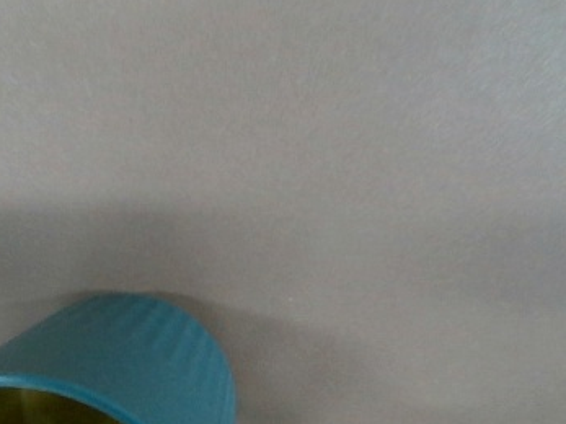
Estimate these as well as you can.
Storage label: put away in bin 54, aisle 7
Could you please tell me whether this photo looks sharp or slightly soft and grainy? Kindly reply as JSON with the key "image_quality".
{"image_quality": "slightly soft and grainy"}
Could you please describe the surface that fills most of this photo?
A plain grey surface
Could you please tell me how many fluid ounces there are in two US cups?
16 US fluid ounces
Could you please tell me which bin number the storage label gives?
The storage label gives bin 54.
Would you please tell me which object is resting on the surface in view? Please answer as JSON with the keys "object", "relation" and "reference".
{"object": "blue ribbed cup-like object", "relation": "on", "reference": "surface"}
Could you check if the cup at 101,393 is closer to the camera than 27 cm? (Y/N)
Y.
